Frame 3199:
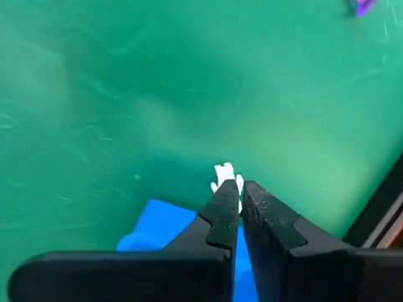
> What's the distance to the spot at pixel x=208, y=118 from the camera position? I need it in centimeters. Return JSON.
{"answer_cm": 16.8}
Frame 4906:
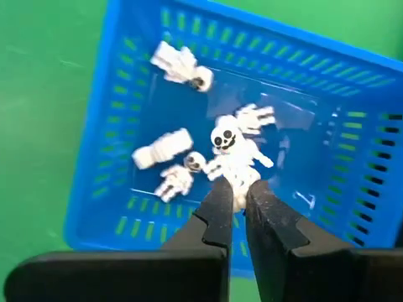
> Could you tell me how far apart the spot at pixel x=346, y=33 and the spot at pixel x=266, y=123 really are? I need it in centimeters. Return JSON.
{"answer_cm": 8.1}
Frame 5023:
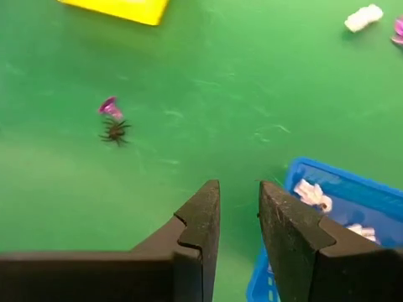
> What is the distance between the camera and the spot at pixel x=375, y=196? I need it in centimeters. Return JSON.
{"answer_cm": 20.2}
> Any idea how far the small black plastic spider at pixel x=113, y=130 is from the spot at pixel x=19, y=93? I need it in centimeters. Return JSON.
{"answer_cm": 12.5}
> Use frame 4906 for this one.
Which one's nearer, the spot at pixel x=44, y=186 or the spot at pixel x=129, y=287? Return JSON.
{"answer": "spot at pixel x=129, y=287"}
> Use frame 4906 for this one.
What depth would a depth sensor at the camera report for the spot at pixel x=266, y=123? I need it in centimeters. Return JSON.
{"answer_cm": 16.2}
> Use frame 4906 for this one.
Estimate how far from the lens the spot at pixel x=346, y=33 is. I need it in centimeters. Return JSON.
{"answer_cm": 17.0}
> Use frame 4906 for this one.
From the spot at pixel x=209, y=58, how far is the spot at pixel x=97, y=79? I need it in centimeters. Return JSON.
{"answer_cm": 7.1}
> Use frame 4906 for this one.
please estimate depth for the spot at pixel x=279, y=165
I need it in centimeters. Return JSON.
{"answer_cm": 17.5}
